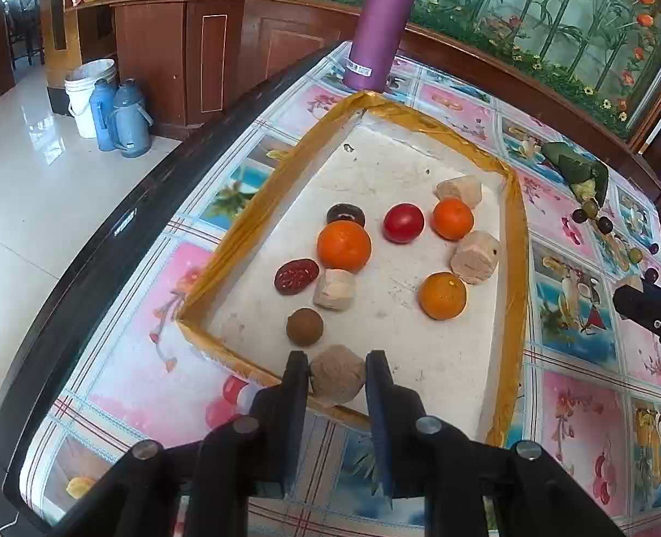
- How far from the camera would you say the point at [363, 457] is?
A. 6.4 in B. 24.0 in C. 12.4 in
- A
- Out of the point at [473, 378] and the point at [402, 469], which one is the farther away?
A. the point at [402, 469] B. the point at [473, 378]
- B
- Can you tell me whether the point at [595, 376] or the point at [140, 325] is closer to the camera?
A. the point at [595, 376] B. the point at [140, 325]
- B
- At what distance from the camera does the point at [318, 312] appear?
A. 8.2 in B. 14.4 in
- A
